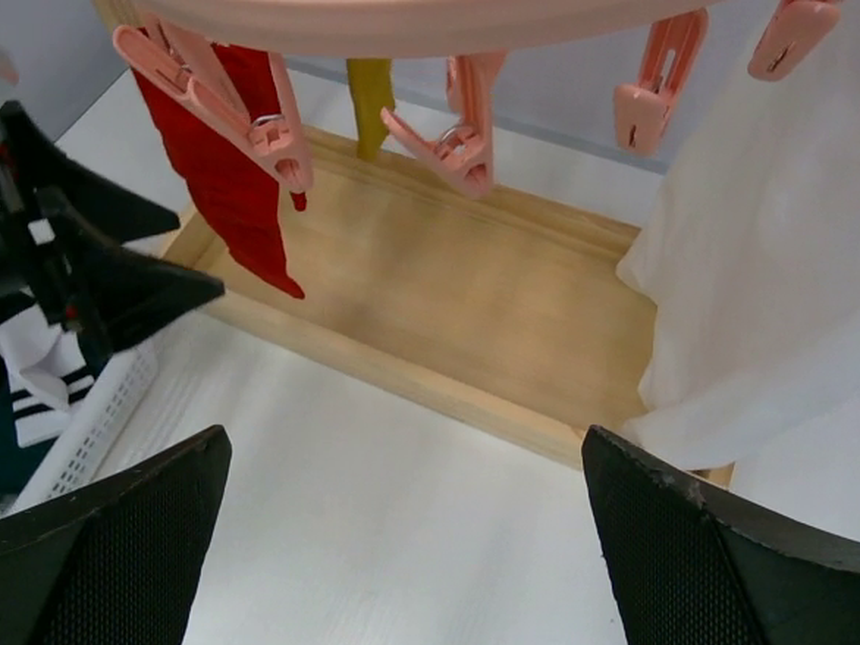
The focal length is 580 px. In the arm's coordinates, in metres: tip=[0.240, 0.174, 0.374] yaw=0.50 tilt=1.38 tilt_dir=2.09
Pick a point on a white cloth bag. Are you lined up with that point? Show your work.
White cloth bag: at (759, 257)
Spot straight below the gripper: (434, 600)
Offset right in the picture ≈ 0.202 m
Offset up in the picture ≈ 0.165 m
Picture right, in the arm's axes = (cos(yaw), sin(yaw)) = (cos(0.50), sin(0.50)) = (0.878, 0.479)
Picture up, in the arm's axes = (-sin(yaw), cos(yaw)) = (-0.479, 0.878)
Move = offset right × picture right + offset up × picture up = 0.202 × (0.878, 0.479) + 0.165 × (-0.479, 0.878) = (0.098, 0.242) m
Target = tip + move = (0.240, 0.174) + (0.098, 0.242) = (0.338, 0.416) m
Length of the move = √(0.098² + 0.242²) = 0.261 m
Lined up (within 0.02 m)? 0.261 ≥ 0.02, so no
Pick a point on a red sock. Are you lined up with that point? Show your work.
Red sock: at (234, 194)
Spot straight below the gripper: (434, 600)
Offset right in the picture ≈ -0.108 m
Offset up in the picture ≈ 0.187 m
Picture right, in the arm's axes = (cos(yaw), sin(yaw)) = (cos(0.50), sin(0.50)) = (0.878, 0.479)
Picture up, in the arm's axes = (-sin(yaw), cos(yaw)) = (-0.479, 0.878)
Move = offset right × picture right + offset up × picture up = -0.108 × (0.878, 0.479) + 0.187 × (-0.479, 0.878) = (-0.184, 0.112) m
Target = tip + move = (0.240, 0.174) + (-0.184, 0.112) = (0.056, 0.286) m
Length of the move = √((-0.184)² + 0.112²) = 0.215 m
Lined up (within 0.02 m)? 0.215 ≥ 0.02, so no
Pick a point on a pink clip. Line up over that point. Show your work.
Pink clip: at (645, 103)
Spot straight below the gripper: (434, 600)
Offset right in the picture ≈ 0.078 m
Offset up in the picture ≈ 0.109 m
Picture right, in the arm's axes = (cos(yaw), sin(yaw)) = (cos(0.50), sin(0.50)) = (0.878, 0.479)
Picture up, in the arm's axes = (-sin(yaw), cos(yaw)) = (-0.479, 0.878)
Move = offset right × picture right + offset up × picture up = 0.078 × (0.878, 0.479) + 0.109 × (-0.479, 0.878) = (0.016, 0.133) m
Target = tip + move = (0.240, 0.174) + (0.016, 0.133) = (0.256, 0.307) m
Length of the move = √(0.016² + 0.133²) = 0.134 m
Lined up to begin with (within 0.02 m)? 0.134 ≥ 0.02, so no
